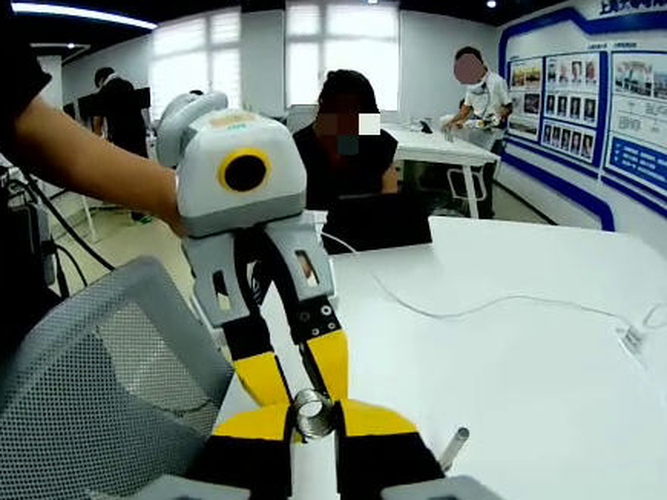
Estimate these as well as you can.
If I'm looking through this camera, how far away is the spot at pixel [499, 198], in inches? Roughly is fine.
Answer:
149
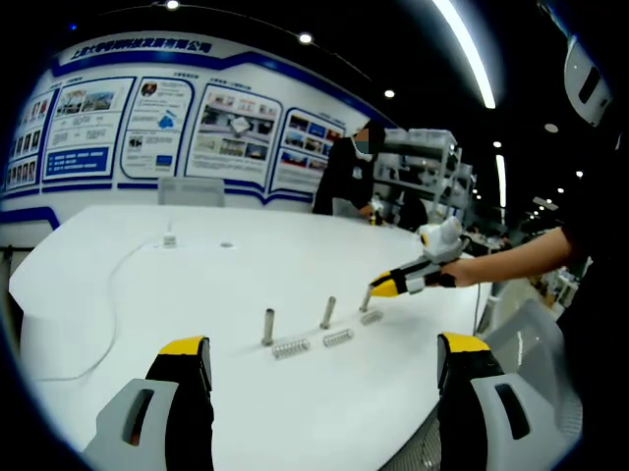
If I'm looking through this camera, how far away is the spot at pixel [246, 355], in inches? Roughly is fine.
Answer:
9
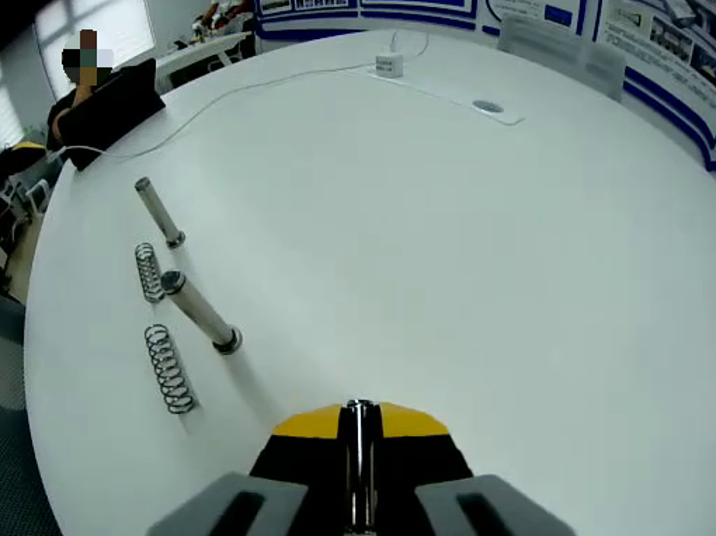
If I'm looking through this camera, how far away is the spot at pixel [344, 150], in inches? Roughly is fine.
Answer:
10
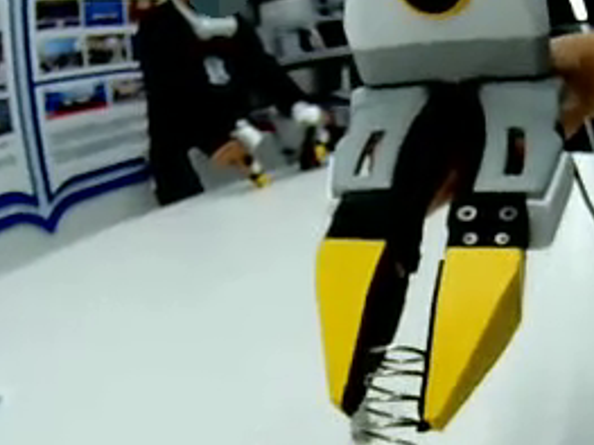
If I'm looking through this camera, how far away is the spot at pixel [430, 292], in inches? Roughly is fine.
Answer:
22
